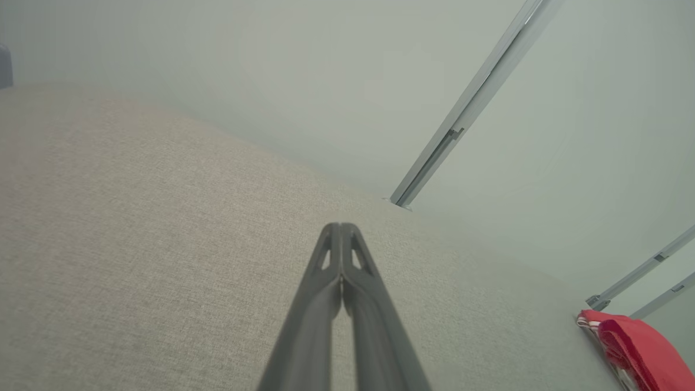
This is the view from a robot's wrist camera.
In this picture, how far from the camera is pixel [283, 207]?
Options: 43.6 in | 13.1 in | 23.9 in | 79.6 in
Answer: 13.1 in
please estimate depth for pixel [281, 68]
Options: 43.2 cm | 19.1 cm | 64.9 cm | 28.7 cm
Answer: 64.9 cm
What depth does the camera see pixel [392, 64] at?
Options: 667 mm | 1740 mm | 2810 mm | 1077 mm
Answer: 667 mm
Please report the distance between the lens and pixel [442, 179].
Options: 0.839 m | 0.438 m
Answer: 0.839 m
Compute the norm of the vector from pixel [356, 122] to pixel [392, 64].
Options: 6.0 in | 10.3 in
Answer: 6.0 in
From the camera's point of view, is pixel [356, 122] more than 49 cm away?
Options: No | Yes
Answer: Yes
